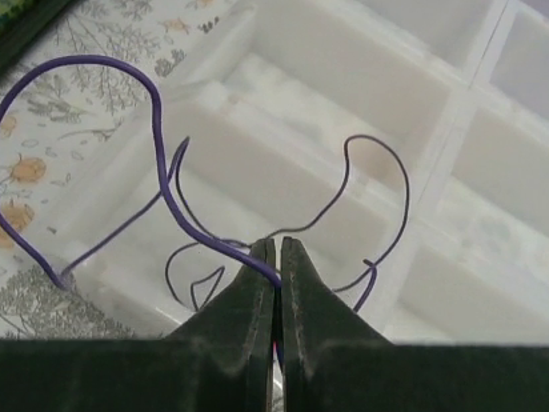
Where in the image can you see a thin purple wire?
(163, 172)

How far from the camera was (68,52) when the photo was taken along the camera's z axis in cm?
38.1

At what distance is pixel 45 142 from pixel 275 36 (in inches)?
7.13

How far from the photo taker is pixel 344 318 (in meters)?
0.09

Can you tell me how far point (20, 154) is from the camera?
1.117 ft

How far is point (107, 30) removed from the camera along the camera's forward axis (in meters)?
0.40

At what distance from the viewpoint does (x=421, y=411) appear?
1.27 inches

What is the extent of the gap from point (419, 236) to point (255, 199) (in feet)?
0.35

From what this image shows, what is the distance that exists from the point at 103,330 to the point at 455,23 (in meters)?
0.35

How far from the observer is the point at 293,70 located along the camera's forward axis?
0.41 m

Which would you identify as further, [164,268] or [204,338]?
[164,268]

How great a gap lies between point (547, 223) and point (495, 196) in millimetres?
45

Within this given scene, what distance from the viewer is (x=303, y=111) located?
40.6cm

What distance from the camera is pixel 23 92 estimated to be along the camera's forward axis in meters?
0.36

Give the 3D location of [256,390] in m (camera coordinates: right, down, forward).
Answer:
(-0.002, 0.018, 0.052)

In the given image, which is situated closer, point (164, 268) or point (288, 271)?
point (288, 271)

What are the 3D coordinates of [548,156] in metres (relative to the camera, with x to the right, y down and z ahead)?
(0.195, -0.035, 0.366)

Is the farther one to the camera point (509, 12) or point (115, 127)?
point (509, 12)
